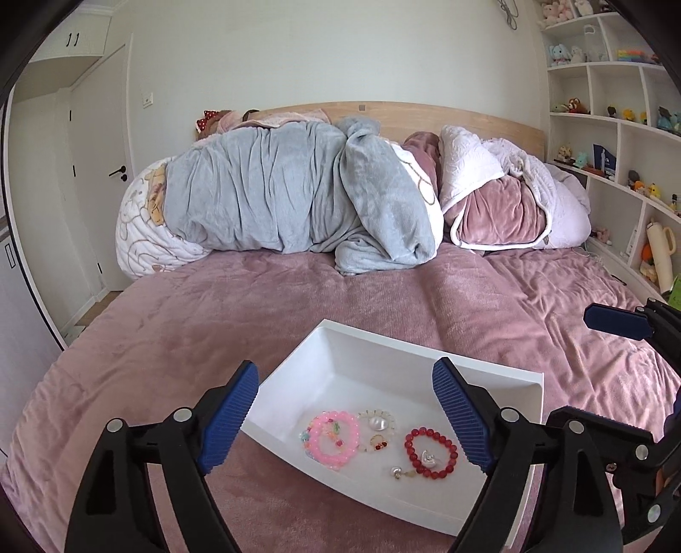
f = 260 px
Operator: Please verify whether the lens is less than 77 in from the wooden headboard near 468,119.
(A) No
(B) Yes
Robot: B
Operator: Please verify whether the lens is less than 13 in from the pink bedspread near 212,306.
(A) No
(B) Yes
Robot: A
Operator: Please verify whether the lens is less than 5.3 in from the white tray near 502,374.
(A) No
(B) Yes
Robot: A
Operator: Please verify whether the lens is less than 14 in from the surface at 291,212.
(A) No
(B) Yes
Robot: A
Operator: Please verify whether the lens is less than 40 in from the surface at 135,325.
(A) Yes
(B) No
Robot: A
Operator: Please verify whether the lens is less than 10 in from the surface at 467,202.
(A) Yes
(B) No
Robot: B
